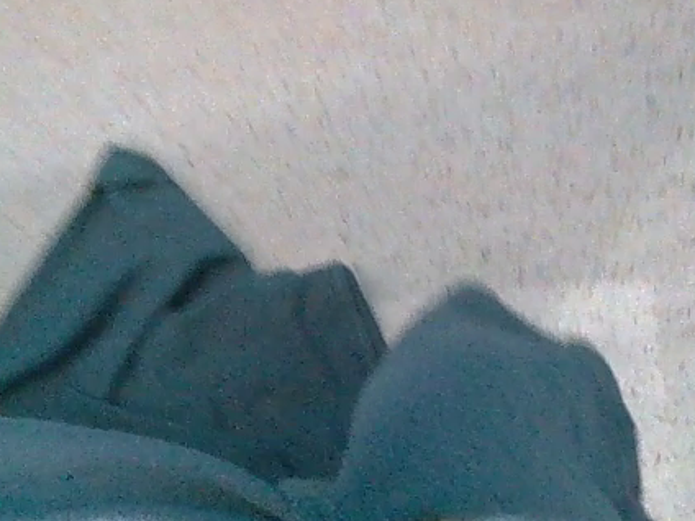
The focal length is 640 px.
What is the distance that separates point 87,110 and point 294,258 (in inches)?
7.55

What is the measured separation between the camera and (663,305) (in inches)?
13.30

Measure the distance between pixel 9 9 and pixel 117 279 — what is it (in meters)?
0.252

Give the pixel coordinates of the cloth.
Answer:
[479, 423]

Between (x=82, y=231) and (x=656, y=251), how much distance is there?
348 mm

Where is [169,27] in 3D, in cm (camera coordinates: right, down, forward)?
(-12.5, -16.4, 46.0)

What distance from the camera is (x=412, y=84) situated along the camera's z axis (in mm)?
407

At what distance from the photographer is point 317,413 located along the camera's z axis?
1.133 feet

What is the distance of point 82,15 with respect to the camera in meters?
0.479

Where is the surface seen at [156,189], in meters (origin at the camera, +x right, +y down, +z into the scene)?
(-0.123, -0.046, 0.419)

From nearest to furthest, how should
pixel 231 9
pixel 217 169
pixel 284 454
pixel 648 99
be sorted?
1. pixel 284 454
2. pixel 648 99
3. pixel 217 169
4. pixel 231 9

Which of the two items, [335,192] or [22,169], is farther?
[22,169]

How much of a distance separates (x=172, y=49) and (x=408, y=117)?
0.580ft

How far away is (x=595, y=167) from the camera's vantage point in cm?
36.8

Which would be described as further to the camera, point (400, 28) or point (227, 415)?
point (400, 28)

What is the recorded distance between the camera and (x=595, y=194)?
1.192 feet

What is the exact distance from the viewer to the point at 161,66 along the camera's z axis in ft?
1.479

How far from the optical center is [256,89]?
430 millimetres
